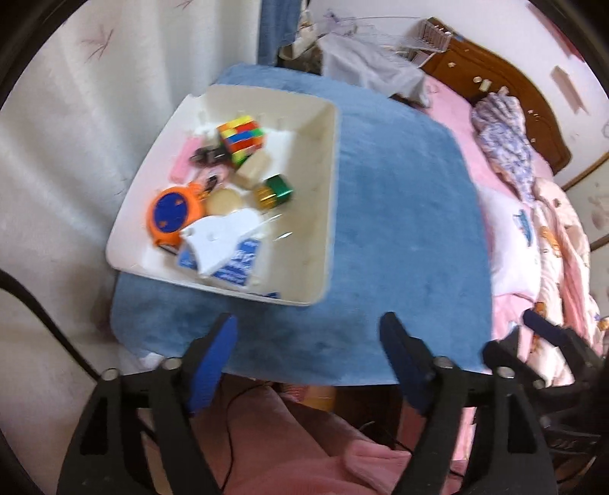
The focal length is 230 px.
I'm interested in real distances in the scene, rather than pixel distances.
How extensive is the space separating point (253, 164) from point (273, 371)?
286mm

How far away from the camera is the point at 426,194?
0.423 metres

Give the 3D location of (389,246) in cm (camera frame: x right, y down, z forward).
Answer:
(13.6, -1.3, 36.4)

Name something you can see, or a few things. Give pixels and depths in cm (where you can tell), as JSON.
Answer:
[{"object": "white bin", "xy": [327, 198]}, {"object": "orange tape measure", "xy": [173, 213], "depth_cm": 27.4}, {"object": "puzzle cube", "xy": [241, 139], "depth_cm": 30.6}]

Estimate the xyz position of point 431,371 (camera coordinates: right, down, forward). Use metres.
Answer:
(0.048, 0.045, 0.073)

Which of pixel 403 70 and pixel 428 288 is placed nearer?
pixel 428 288

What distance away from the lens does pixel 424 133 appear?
0.498 m

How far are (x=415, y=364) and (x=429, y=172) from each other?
0.491 meters

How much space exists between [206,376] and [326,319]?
0.792ft

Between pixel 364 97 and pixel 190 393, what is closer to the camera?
pixel 190 393

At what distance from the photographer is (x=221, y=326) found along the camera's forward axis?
0.103 meters

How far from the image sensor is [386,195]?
15.60 inches

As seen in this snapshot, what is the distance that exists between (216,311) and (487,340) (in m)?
0.504

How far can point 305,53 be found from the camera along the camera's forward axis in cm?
74.6

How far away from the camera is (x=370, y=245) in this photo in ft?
1.171

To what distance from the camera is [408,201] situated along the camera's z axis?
0.404m

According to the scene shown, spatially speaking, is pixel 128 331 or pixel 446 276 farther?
pixel 446 276

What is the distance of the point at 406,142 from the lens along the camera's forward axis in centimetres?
46.5
